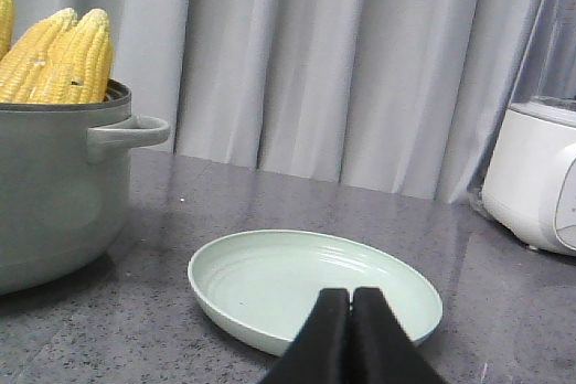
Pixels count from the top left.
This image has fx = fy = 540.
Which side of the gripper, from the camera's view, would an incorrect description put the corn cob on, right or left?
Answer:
right
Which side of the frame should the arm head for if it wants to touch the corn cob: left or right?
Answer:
left
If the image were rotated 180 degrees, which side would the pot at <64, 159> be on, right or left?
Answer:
right
